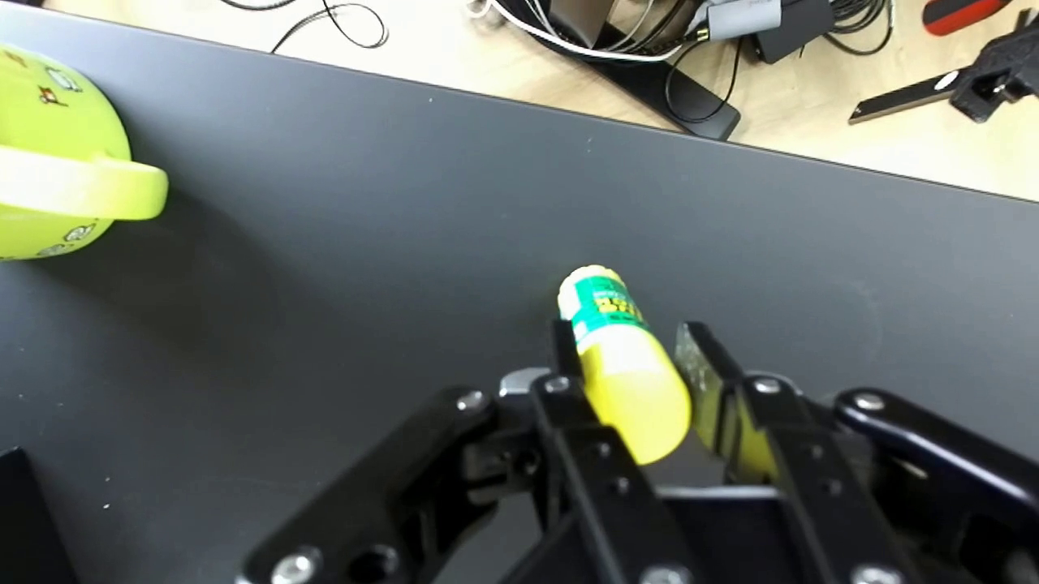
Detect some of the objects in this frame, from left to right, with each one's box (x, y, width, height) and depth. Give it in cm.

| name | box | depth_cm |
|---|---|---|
| lime green mug | [0, 44, 168, 216] | 18.5 |
| black object | [0, 2, 1039, 582] | 26.3 |
| black object | [0, 449, 77, 135] | 26.5 |
| black object | [588, 24, 152, 116] | 101.5 |

